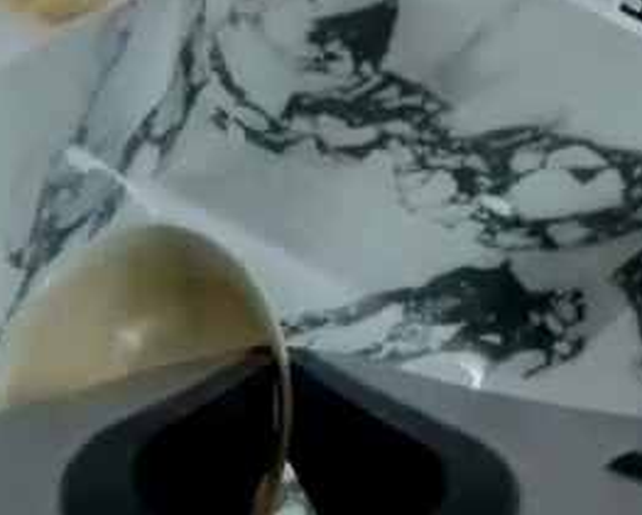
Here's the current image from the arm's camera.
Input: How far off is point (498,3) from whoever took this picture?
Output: Approx. 0.132 m.
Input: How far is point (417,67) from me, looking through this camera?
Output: Approx. 0.173 m.
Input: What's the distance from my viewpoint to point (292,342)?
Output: Approx. 0.203 m.
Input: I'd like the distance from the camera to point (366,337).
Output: Approx. 0.211 m.
